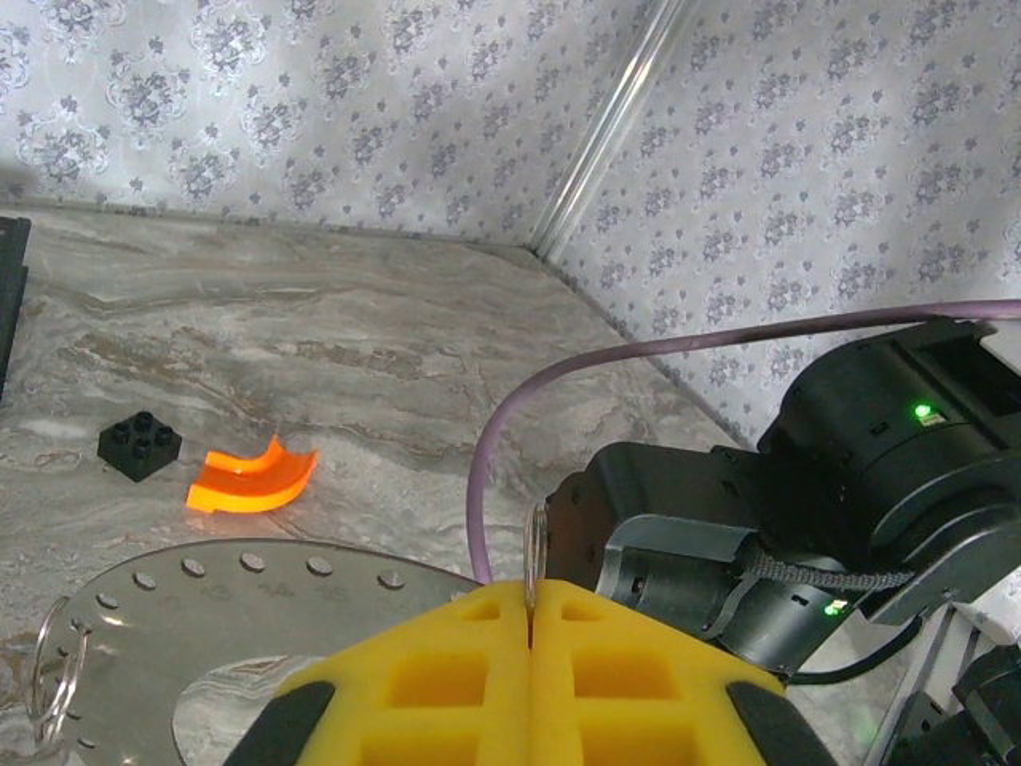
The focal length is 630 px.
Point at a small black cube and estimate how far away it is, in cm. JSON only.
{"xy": [139, 446], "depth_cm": 36.5}
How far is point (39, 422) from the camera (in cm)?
36.9
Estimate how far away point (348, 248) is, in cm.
71.5
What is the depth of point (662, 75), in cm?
88.6
